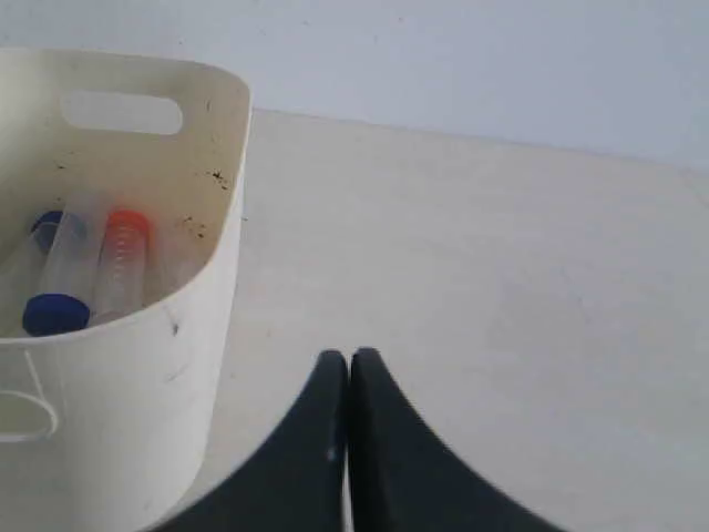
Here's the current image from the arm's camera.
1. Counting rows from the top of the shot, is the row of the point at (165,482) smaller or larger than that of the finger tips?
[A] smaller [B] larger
[B] larger
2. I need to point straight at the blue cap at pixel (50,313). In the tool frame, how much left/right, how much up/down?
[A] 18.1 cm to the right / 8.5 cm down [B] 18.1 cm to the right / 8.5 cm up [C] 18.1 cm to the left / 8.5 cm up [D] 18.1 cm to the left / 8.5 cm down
[D] 18.1 cm to the left / 8.5 cm down
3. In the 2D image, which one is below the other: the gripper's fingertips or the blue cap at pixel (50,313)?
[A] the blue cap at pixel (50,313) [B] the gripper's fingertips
[B] the gripper's fingertips
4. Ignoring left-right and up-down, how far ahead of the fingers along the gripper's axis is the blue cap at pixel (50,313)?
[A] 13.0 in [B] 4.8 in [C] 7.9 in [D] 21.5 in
[C] 7.9 in
